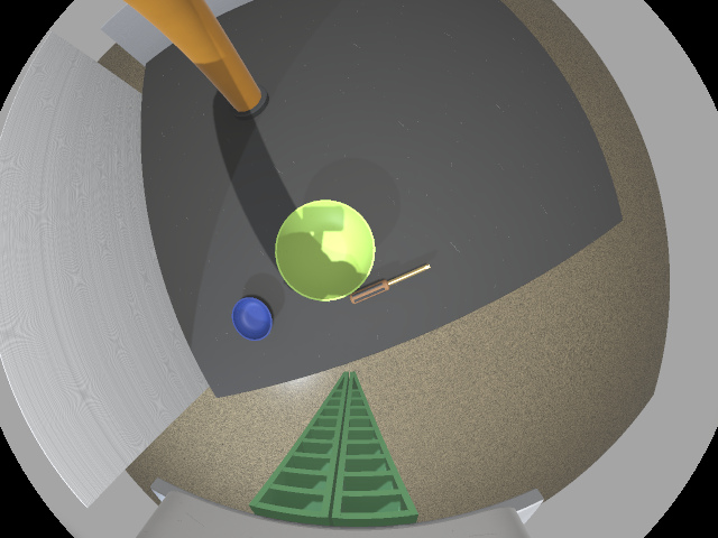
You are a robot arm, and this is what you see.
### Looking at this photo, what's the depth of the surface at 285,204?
43.4 cm.

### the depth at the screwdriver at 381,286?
The depth is 42.6 cm.

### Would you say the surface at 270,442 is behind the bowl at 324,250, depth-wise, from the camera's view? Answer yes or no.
yes

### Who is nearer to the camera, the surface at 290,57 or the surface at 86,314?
The surface at 86,314 sits closer.

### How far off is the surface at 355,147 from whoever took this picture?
About 42.9 cm from the camera.

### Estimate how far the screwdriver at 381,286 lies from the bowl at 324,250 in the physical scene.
That's roughly 12.1 cm.

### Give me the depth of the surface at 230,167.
It's roughly 42.6 cm from the lens.

